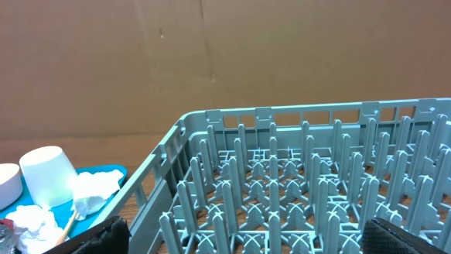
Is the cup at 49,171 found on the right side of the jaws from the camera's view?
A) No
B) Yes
A
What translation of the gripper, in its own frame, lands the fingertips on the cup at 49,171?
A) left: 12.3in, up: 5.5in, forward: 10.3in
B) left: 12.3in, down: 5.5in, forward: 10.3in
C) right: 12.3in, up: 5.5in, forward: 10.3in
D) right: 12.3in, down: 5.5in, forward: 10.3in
B
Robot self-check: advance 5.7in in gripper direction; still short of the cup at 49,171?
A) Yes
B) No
A
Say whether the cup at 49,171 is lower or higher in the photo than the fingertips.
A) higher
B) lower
A
